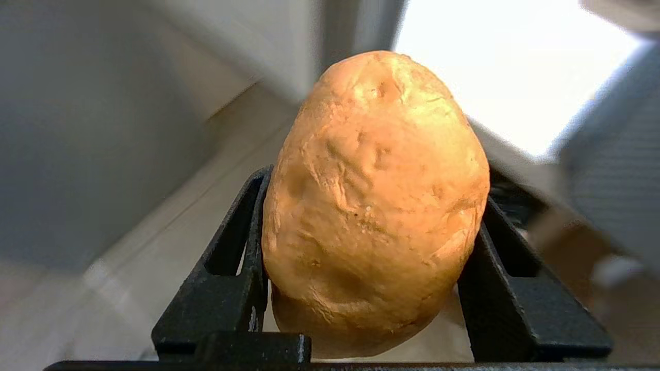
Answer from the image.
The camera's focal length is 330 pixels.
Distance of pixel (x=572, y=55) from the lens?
The depth of pixel (x=572, y=55) is 36.8 centimeters.
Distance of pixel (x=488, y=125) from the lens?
The depth of pixel (x=488, y=125) is 33.4 centimeters.
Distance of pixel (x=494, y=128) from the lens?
The depth of pixel (x=494, y=128) is 33.3 centimeters.
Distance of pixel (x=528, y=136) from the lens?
The depth of pixel (x=528, y=136) is 32.9 centimeters.
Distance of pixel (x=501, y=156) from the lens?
The depth of pixel (x=501, y=156) is 33.0 centimeters.
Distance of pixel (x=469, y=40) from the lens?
The depth of pixel (x=469, y=40) is 37.5 centimeters.
